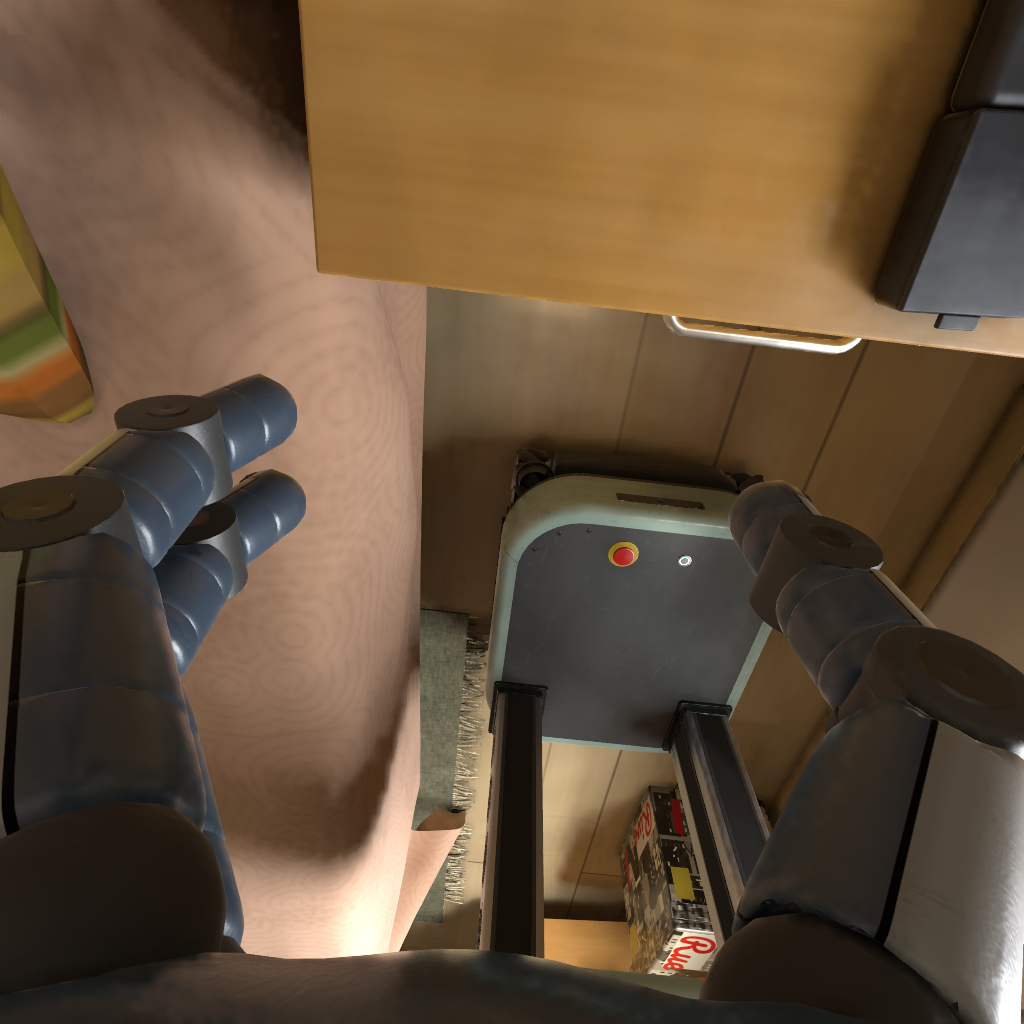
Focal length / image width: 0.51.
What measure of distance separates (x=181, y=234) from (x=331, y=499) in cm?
22.1

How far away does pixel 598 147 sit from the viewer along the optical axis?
8.52 inches

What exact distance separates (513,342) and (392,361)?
1.647ft

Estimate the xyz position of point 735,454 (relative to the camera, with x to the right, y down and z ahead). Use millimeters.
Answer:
(430, -111, 1055)

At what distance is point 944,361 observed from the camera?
0.95 meters

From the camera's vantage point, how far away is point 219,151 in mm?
308

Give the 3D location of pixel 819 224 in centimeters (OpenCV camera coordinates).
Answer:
(12.7, -11.9, 22.7)

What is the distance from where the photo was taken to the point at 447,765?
156.7cm

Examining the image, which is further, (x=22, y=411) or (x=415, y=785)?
(x=415, y=785)

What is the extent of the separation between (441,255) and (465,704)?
134.7cm

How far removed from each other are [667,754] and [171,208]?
159.1 centimetres

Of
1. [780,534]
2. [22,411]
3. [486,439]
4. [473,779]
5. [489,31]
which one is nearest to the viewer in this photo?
[780,534]

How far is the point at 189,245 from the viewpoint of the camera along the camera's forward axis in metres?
0.35

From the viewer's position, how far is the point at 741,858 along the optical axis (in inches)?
31.45

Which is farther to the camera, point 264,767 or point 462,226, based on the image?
point 264,767

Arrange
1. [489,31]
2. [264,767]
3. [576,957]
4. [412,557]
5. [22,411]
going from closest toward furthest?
[489,31] → [22,411] → [264,767] → [412,557] → [576,957]

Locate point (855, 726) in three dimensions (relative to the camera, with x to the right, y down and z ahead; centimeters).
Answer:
(4.3, 2.7, 6.9)

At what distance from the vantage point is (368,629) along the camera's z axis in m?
0.62

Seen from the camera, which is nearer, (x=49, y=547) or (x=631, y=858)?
(x=49, y=547)

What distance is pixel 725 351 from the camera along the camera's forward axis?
957mm

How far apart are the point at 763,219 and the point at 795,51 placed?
0.05 meters

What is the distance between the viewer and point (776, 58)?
0.658 feet

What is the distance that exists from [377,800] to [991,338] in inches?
34.58
